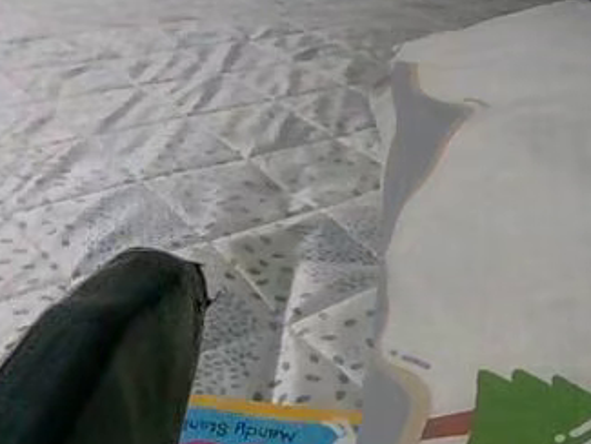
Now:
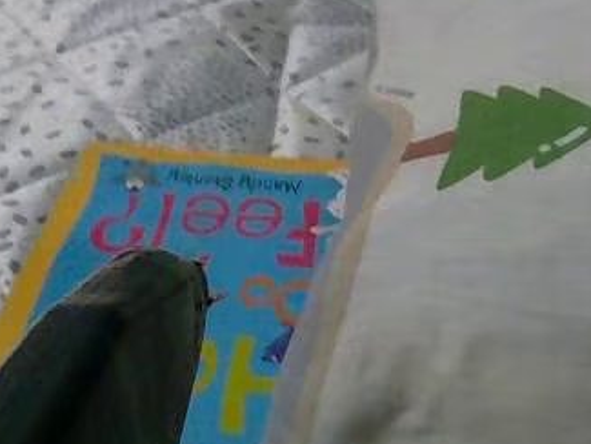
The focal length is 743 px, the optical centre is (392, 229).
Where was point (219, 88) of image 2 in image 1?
[225, 320]
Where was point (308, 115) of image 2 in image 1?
[309, 352]
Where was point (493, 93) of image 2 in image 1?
[508, 376]
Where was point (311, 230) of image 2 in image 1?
out of view
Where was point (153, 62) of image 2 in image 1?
hidden
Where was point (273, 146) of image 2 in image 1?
[275, 382]
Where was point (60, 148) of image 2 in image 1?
hidden
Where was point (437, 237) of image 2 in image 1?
out of view
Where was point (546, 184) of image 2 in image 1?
out of view
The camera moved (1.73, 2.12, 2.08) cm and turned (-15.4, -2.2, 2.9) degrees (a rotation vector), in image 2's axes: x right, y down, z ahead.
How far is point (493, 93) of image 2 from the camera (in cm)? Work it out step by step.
Same point in image 1: (508, 376)
Lens distortion: small
Without the rotation = (508, 376) rotated by (15.4, 2.2, -2.9) degrees = (538, 168)
Disparity in y = 168 - 93 = 75 px
Pixels from centre = 168 - 229 = -61 px
Depth = (focal length * move down - pixels from centre * move ahead) / disparity = (743 * 2.12 - (-61) * 2.08) / 75 = (1575.16 - (-126.88)) / 75 = 1702.04 / 75 = 22.7 cm
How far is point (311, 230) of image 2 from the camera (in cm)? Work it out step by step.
Same point in image 1: out of view, so can't triangulate
Estimated depth: about 36.4 cm
